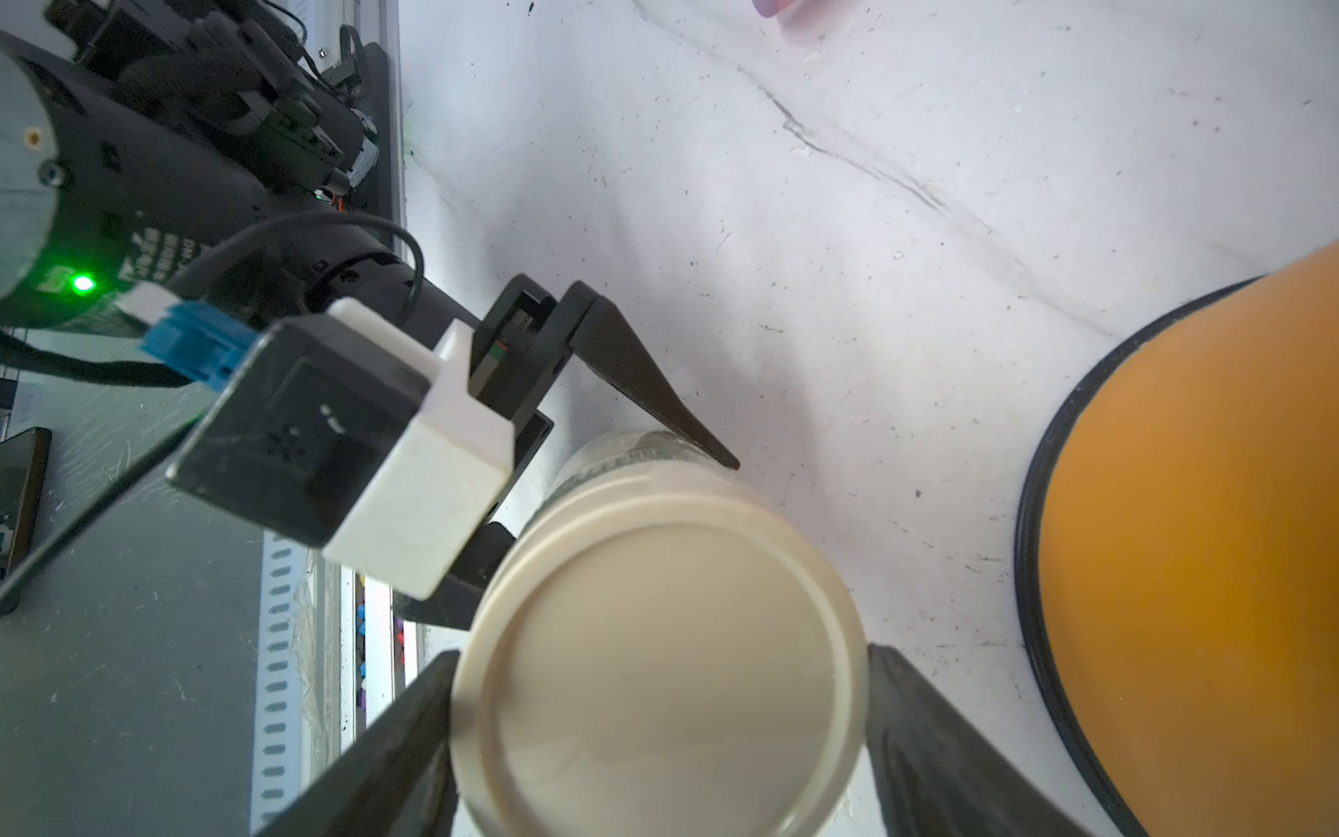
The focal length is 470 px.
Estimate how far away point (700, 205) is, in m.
0.265
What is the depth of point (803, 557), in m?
0.083
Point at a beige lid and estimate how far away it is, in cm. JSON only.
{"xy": [657, 699], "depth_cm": 8.3}
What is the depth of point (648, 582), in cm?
8.3
